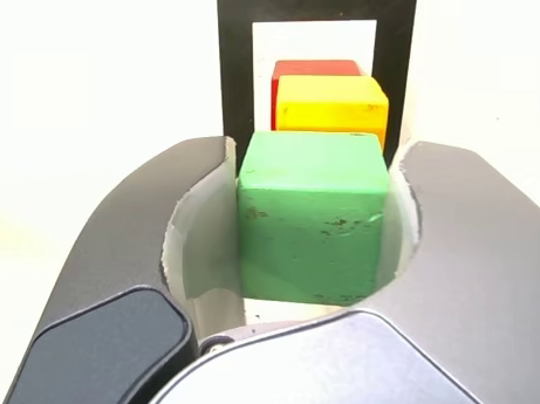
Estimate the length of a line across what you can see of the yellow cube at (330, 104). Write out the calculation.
Actual span ≈ 4.2 cm
Endpoints: (277, 94), (387, 116)
Span in pixels = √((387 − 277)² + (116 − 94)²) = 112 px
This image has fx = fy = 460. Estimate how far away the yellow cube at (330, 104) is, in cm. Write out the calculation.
Distance from the camera = focal length × actual span ÷ span in pixels = 460 × 4.2 ÷ 112 = 17.2 cm
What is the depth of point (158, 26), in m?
0.24
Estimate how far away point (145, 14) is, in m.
0.24
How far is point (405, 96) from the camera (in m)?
0.24
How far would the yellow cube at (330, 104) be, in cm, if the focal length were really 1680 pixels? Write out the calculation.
Distance from the camera = focal length × actual span ÷ span in pixels = 1680 × 4.2 ÷ 112 = 63.0 cm
